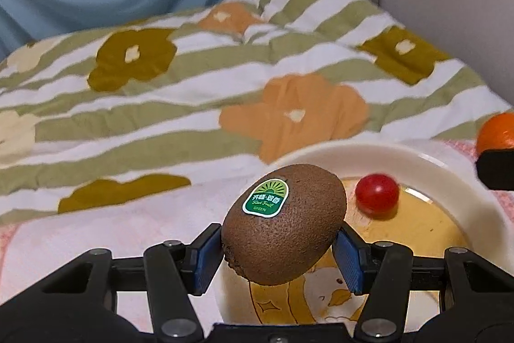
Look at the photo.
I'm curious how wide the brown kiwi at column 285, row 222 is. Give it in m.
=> ~0.042 m
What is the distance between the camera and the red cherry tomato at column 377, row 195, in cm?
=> ~23.6 cm
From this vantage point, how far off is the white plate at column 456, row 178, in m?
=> ~0.236 m
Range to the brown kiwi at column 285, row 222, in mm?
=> ~127 mm
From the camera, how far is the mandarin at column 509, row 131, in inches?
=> ~5.2 in
